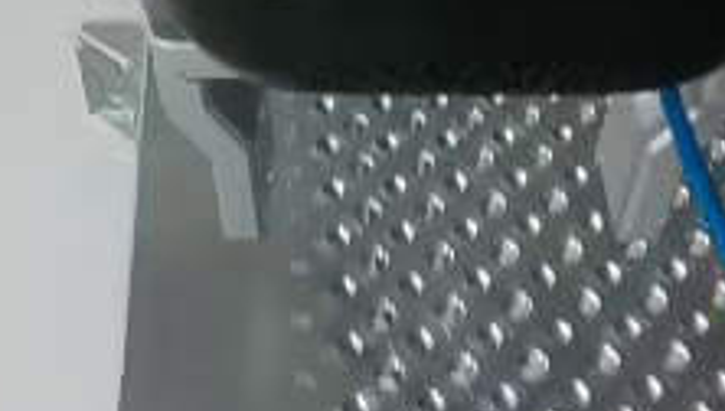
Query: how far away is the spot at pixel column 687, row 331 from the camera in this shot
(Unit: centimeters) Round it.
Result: About 29 centimeters.
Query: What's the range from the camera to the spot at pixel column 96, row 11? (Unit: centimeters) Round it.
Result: About 41 centimeters.
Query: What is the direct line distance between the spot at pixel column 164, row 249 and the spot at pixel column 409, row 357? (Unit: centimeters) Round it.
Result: About 8 centimeters.
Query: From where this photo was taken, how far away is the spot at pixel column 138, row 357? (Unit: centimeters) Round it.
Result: About 27 centimeters.
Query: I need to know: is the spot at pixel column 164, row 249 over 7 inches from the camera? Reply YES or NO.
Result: YES.
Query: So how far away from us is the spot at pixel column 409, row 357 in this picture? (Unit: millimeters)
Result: About 277 millimeters.
